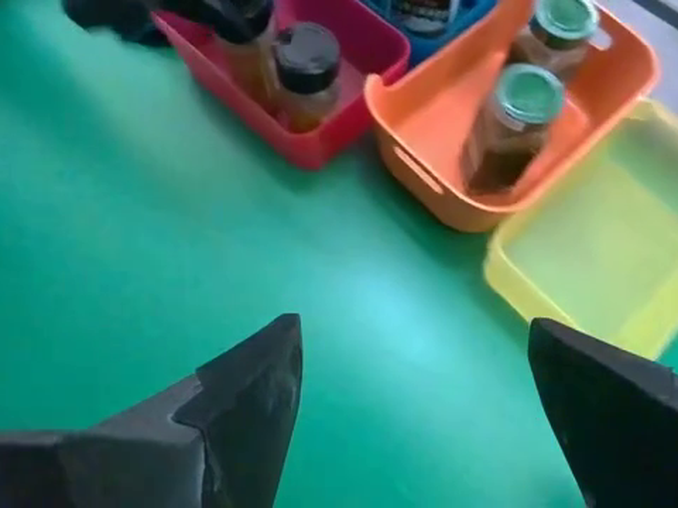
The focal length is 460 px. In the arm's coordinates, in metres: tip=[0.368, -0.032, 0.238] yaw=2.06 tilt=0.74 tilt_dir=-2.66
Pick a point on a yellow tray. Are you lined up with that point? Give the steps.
Yellow tray: at (610, 260)
Spot straight below the gripper: (388, 406)
Offset right in the image ~ 0.180 m
Offset up in the image ~ 0.113 m
Image right, in the arm's axes = (cos(yaw), sin(yaw)) = (cos(2.06), sin(2.06)) = (-0.470, 0.883)
Image up, in the arm's axes = (-sin(yaw), cos(yaw)) = (-0.883, -0.470)
Move = offset right * image right + offset up * image up = 0.180 * (-0.470, 0.883) + 0.113 * (-0.883, -0.470) = (-0.184, 0.106) m
Goal = tip + move = (0.368, -0.032) + (-0.184, 0.106) = (0.184, 0.074) m
Distance to move = sqrt((-0.184)**2 + 0.106**2) = 0.212 m
Lined up (within 0.02 m)? 0.212 >= 0.02, so no
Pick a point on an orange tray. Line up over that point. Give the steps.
Orange tray: at (424, 106)
Spot straight below the gripper: (388, 406)
Offset right in the image ~ 0.032 m
Offset up in the image ~ 0.250 m
Image right, in the arm's axes = (cos(yaw), sin(yaw)) = (cos(2.06), sin(2.06)) = (-0.470, 0.883)
Image up, in the arm's axes = (-sin(yaw), cos(yaw)) = (-0.883, -0.470)
Move = offset right * image right + offset up * image up = 0.032 * (-0.470, 0.883) + 0.250 * (-0.883, -0.470) = (-0.236, -0.089) m
Goal = tip + move = (0.368, -0.032) + (-0.236, -0.089) = (0.132, -0.121) m
Distance to move = sqrt((-0.236)**2 + (-0.089)**2) = 0.252 m
Lined up to begin with (within 0.02 m)? 0.252 >= 0.02, so no
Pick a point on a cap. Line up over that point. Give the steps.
Cap: at (305, 47)
Spot straight below the gripper: (388, 406)
Offset right in the image ~ -0.057 m
Offset up in the image ~ 0.217 m
Image right, in the arm's axes = (cos(yaw), sin(yaw)) = (cos(2.06), sin(2.06)) = (-0.470, 0.883)
Image up, in the arm's axes = (-sin(yaw), cos(yaw)) = (-0.883, -0.470)
Move = offset right * image right + offset up * image up = -0.057 * (-0.470, 0.883) + 0.217 * (-0.883, -0.470) = (-0.165, -0.152) m
Goal = tip + move = (0.368, -0.032) + (-0.165, -0.152) = (0.203, -0.184) m
Distance to move = sqrt((-0.165)**2 + (-0.152)**2) = 0.224 m
Lined up to begin with (within 0.02 m)? 0.224 >= 0.02, so no
